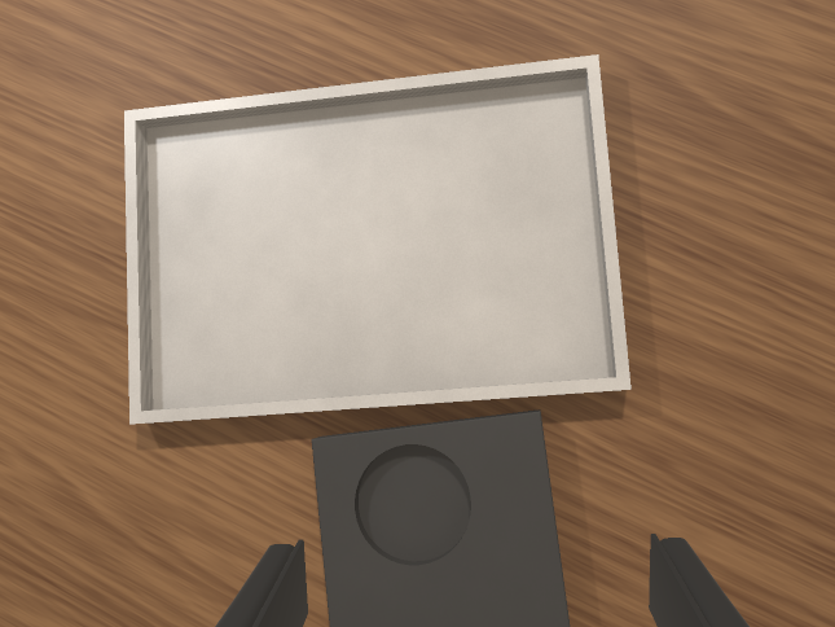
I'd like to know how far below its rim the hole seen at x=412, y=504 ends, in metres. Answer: 0.005
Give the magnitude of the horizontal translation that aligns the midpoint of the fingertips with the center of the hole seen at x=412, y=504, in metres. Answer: 0.039
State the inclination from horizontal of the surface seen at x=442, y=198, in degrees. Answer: 0
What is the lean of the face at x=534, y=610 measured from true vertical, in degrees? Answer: 90
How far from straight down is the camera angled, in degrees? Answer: 12
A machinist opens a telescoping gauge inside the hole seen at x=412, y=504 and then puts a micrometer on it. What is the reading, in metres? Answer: 0.047
